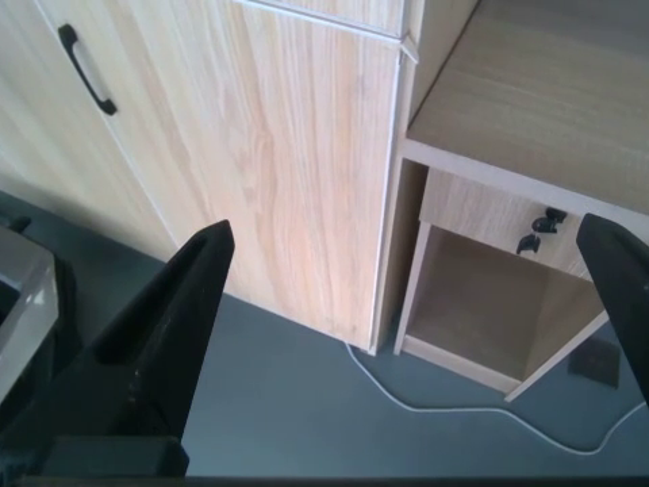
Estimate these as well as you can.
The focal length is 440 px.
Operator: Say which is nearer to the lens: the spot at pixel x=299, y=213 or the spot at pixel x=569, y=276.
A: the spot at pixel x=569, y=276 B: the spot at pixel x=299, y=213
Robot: B
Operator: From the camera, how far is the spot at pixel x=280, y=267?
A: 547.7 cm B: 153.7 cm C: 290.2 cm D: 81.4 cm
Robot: D
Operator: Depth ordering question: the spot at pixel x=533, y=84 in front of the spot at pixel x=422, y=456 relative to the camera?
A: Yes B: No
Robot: A
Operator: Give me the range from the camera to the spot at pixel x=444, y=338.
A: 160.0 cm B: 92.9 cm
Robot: B
